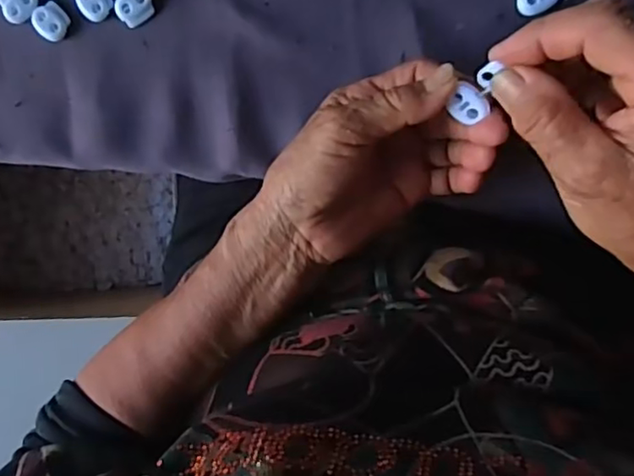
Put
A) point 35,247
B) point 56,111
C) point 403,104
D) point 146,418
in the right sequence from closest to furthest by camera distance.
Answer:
point 403,104 < point 146,418 < point 56,111 < point 35,247

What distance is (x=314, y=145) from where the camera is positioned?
0.291m

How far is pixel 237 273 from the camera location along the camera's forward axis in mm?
310

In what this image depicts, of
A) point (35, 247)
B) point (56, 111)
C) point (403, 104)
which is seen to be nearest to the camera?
point (403, 104)

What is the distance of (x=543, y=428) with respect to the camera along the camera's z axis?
261 mm

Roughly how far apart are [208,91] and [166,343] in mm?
149

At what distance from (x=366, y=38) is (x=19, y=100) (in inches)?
8.15

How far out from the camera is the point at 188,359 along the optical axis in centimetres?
31.9

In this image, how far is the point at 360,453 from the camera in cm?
23.6

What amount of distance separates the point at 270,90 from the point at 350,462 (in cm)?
21.6

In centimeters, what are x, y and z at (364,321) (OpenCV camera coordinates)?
(2.2, 4.3, 31.4)

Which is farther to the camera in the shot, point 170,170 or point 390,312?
point 170,170

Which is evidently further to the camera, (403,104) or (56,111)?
(56,111)

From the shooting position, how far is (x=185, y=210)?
18.55 inches

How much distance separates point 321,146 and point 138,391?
162 mm

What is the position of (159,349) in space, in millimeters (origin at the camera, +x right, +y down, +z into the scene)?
(-87, 61, 317)

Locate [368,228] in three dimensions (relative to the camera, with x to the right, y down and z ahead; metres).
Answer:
(0.024, -0.004, 0.321)

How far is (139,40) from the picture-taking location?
0.353 metres

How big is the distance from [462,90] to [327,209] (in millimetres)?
79

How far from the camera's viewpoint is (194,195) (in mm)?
469

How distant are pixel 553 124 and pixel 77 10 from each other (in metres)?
0.262

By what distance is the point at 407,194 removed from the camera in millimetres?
331
